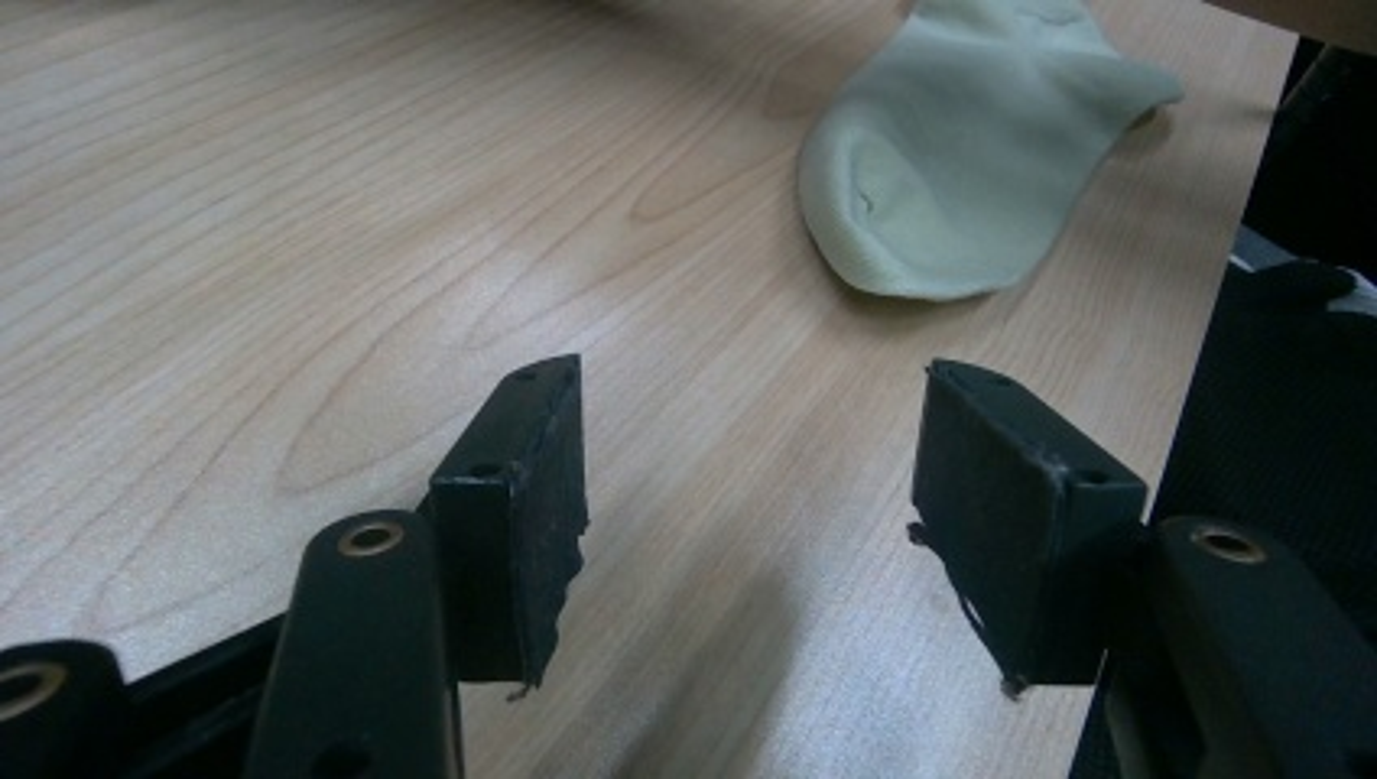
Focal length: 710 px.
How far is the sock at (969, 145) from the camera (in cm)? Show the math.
Physical size ≈ 7.4 cm
Edge pixels: (870, 61), (1061, 223)
Size in pixels = sqrt((1061 - 870)^2 + (223 - 61)^2) = 250 px
Distance from the camera = focal length * physical size / size in pixels = 710 * 7.4 / 250 = 21.0 cm
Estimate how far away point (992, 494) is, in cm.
8.0
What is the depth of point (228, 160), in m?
0.142
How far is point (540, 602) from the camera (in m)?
0.077
